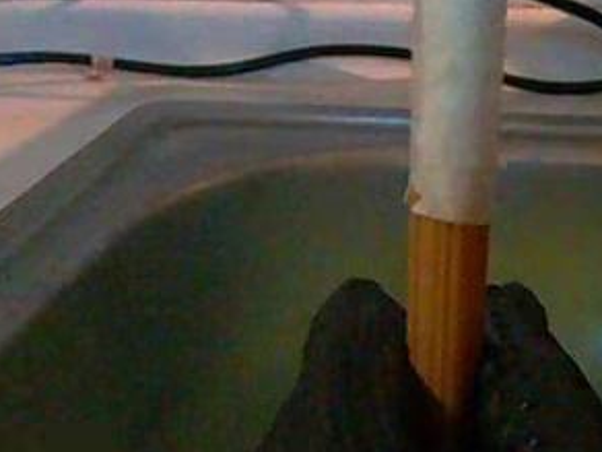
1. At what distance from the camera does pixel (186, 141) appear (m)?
0.337
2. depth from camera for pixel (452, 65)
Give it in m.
0.075
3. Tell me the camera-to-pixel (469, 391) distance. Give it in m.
0.078
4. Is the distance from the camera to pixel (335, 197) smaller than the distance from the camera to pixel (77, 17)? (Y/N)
Y
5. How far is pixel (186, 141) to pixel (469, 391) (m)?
0.270
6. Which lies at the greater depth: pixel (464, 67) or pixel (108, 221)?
pixel (108, 221)
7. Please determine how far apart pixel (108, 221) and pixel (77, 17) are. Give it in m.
0.191
